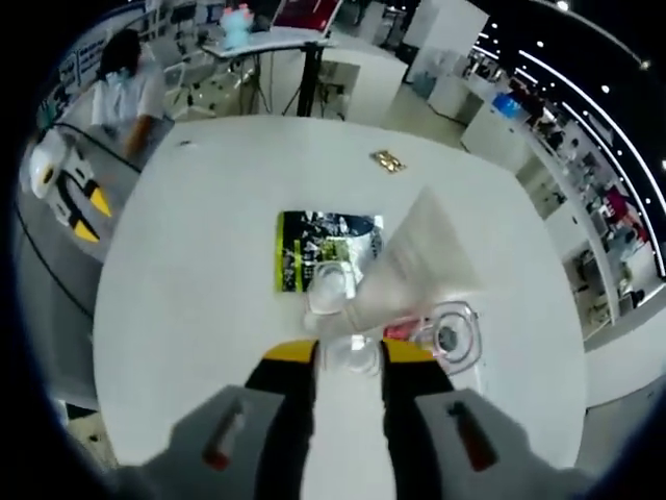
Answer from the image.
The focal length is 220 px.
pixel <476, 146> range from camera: 224 cm
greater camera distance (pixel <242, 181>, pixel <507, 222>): pixel <507, 222>
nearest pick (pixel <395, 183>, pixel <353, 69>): pixel <395, 183>
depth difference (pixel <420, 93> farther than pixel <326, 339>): 296 cm
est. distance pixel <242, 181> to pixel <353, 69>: 184 cm
